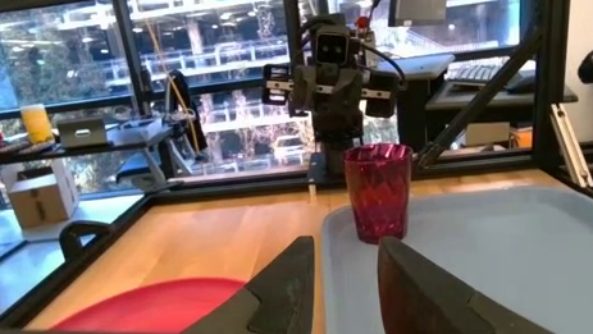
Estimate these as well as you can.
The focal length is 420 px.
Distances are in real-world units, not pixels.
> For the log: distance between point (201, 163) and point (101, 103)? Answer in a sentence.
It's about 1.08 metres.
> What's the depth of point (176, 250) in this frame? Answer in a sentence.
It's 0.60 metres away.
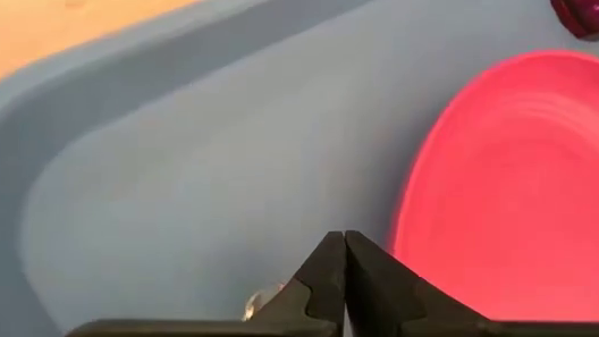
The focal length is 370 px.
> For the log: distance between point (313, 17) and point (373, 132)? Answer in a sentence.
It's about 0.07 metres.
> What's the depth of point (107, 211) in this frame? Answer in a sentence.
It's 0.15 metres away.
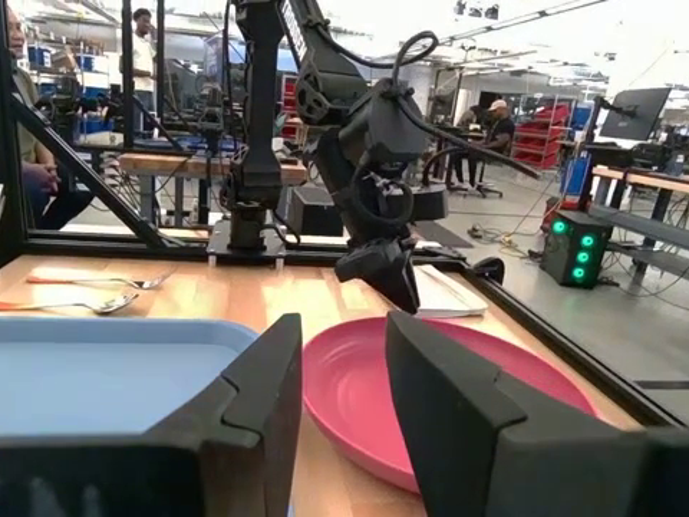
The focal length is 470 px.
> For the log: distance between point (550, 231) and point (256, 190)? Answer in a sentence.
It's about 3.44 metres.
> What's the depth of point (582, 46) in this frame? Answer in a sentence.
It's 5.01 metres away.
